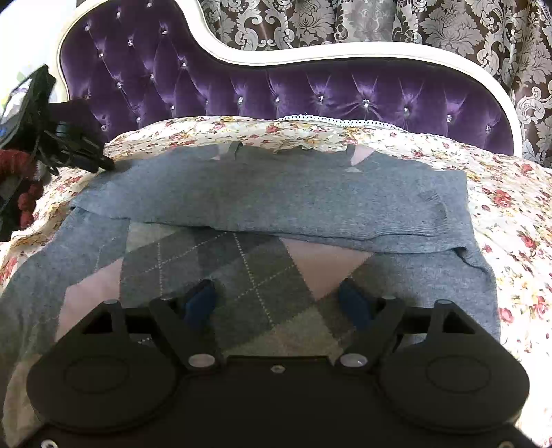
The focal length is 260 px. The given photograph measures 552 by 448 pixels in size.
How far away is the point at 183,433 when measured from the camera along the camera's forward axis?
0.111ft

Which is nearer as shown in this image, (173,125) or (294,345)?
(294,345)

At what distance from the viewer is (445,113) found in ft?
1.365

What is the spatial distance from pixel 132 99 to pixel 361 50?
0.596 meters

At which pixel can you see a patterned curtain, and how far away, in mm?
[379,20], 391 mm

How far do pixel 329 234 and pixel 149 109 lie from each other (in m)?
0.654

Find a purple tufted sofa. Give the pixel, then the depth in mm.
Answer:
[310, 92], 503 mm

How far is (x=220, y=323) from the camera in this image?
129 mm

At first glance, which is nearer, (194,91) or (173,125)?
(173,125)

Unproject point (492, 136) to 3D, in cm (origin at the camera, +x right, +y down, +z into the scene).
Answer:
(46.6, -19.8, 39.4)

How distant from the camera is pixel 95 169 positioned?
25.9 centimetres

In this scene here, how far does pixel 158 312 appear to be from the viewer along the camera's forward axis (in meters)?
0.079

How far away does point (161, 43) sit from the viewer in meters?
0.507

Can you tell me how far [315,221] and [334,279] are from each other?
0.056 meters

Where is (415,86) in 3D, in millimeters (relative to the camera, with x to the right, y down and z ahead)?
(278, -286, 416)

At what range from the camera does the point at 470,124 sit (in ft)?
1.326

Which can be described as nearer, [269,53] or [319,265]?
[319,265]

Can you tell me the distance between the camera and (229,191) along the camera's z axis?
24.3 cm

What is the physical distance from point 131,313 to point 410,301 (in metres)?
0.142

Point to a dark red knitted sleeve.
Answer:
(24,203)

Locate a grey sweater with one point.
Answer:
[276, 192]
